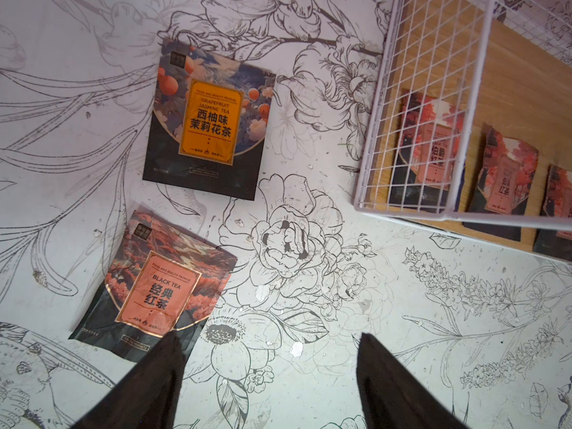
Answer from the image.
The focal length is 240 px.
distance to the point at (512, 281) minus distance to the point at (49, 278) - 5.5 in
the point at (1, 404) camera range - 5.6 in
larger camera distance the point at (553, 360) or the point at (393, 103) - the point at (553, 360)
the point at (49, 278) to the point at (6, 46) dist - 5.2 in
sensor-to-point at (91, 312) distance - 6.0 in
3D dist the point at (91, 312) to the point at (553, 360) - 19.5 in
depth of the point at (6, 46) - 5.1 in
